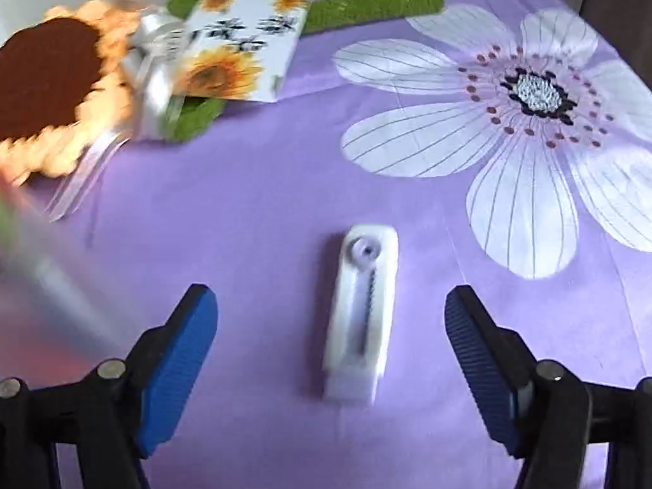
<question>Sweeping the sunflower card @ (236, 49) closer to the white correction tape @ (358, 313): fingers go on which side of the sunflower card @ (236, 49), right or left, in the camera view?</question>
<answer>left</answer>
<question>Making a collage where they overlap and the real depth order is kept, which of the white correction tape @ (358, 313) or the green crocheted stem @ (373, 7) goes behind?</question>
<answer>the green crocheted stem</answer>
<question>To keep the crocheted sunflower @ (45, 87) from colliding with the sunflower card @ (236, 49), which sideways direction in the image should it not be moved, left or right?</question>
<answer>right</answer>
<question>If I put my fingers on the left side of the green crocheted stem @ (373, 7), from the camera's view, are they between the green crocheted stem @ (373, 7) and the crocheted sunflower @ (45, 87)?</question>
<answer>yes</answer>
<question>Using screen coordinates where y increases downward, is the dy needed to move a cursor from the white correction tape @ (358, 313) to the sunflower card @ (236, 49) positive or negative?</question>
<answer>negative</answer>
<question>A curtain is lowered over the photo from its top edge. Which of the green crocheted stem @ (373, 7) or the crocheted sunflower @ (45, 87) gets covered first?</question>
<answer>the green crocheted stem</answer>
